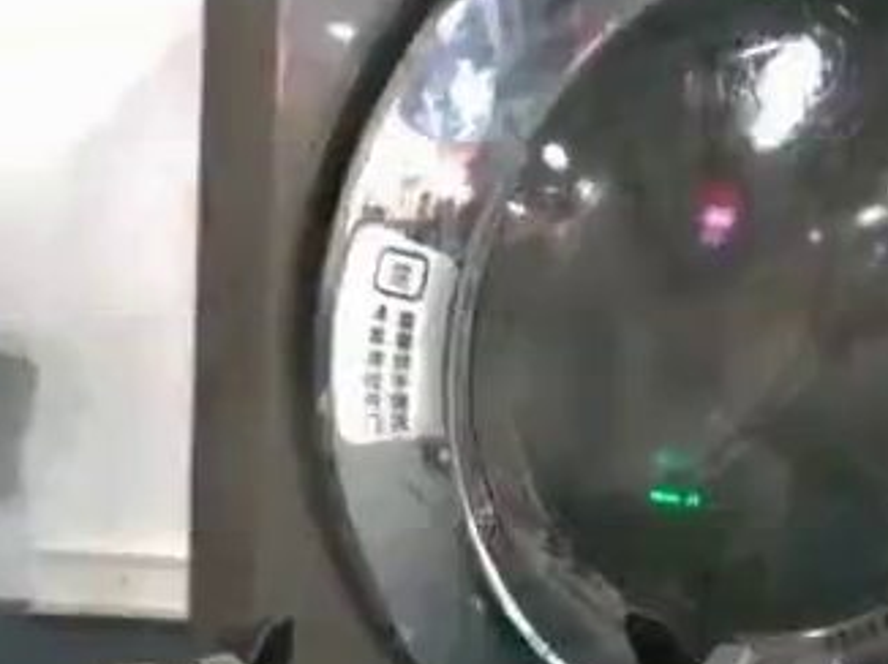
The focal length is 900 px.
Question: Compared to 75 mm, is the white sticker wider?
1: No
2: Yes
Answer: 1

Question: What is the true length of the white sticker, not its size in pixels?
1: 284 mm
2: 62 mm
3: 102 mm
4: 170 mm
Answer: 3

